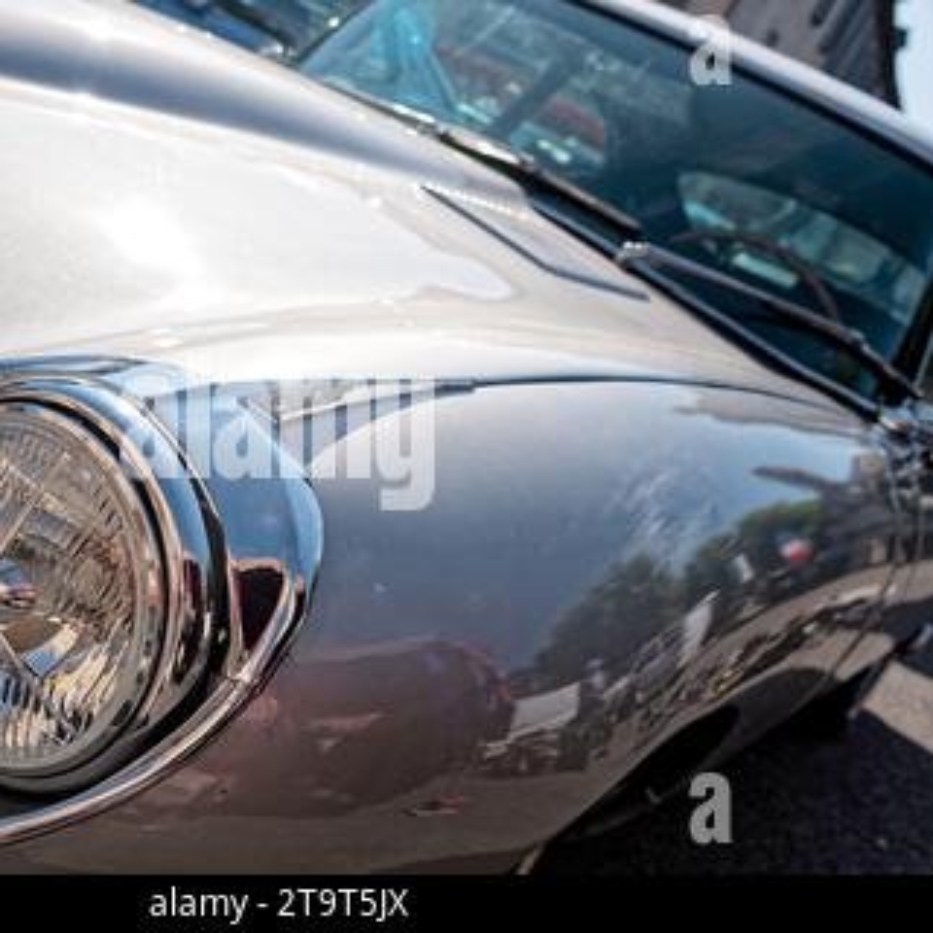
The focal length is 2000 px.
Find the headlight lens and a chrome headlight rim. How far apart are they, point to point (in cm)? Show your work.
Headlight lens: pixel (24, 590), depth ≈ 91.5 cm
Chrome headlight rim: pixel (167, 570), depth ≈ 88.7 cm
Offset in the image plane ≈ 6.8 cm
Depth offset = 91.5 - 88.7 = 2.8 cm
Distance = sqrt(offset in the image plane^2 + depth offset^2) = sqrt(6.8^2 + 2.8^2) = 7.4 cm
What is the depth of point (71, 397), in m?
0.916
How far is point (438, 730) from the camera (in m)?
0.963
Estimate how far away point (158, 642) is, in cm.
88.7
